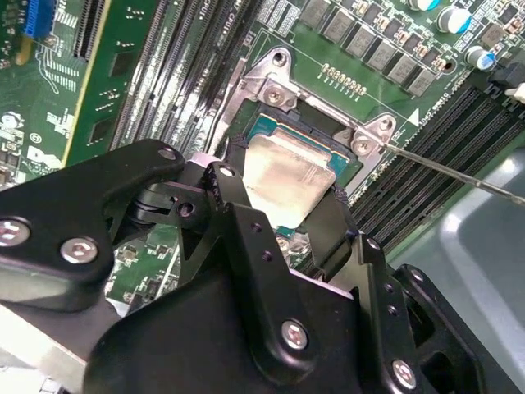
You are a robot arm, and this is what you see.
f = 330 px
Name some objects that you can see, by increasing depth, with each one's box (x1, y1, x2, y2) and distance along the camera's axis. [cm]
- black RAM slot: [74, 0, 105, 62]; 11.6 cm
- white blue cylindrical capacitor: [436, 6, 472, 34]; 11.6 cm
- blue connector: [25, 0, 56, 39]; 11.6 cm
- white blue cylindrical capacitor: [465, 46, 496, 71]; 12.5 cm
- metal CPU socket bracket: [210, 47, 396, 194]; 13.2 cm
- green motherboard: [0, 0, 525, 309]; 13.8 cm
- black RAM slot: [351, 73, 525, 253]; 14.4 cm

